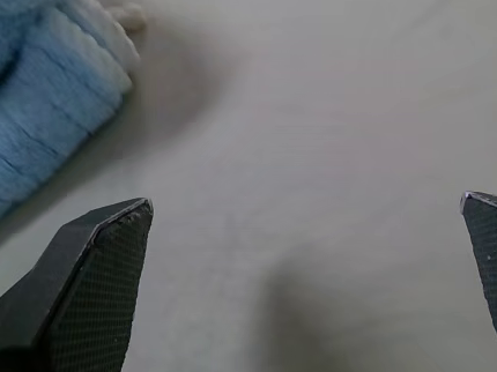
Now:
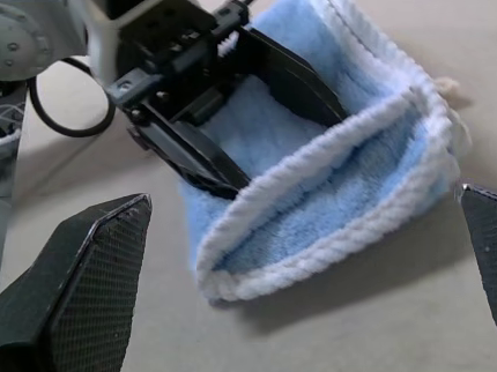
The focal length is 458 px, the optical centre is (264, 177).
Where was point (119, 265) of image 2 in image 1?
on the gripper
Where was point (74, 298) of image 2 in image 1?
on the gripper
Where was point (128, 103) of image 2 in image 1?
out of view
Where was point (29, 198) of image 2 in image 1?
out of view
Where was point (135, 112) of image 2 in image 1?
out of view
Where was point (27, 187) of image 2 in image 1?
out of view
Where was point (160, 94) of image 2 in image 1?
out of view
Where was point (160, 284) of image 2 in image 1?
out of view
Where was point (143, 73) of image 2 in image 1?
out of view
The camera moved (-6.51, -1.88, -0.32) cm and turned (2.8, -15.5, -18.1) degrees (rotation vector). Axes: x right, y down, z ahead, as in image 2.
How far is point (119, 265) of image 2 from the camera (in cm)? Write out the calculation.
Match in image 1: it moves with the camera, so can't triangulate
Depth ≈ 8.2 cm
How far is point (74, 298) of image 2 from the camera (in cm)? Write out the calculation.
Match in image 1: it moves with the camera, so can't triangulate
Depth ≈ 6.3 cm
